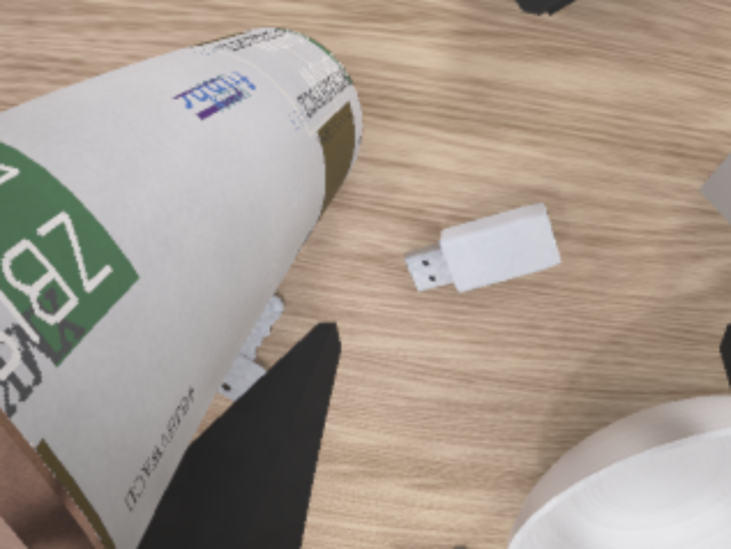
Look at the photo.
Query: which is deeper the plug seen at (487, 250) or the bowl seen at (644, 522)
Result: bowl
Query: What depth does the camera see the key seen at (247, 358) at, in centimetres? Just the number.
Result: 20.0
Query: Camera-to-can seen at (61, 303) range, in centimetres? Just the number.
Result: 4.6
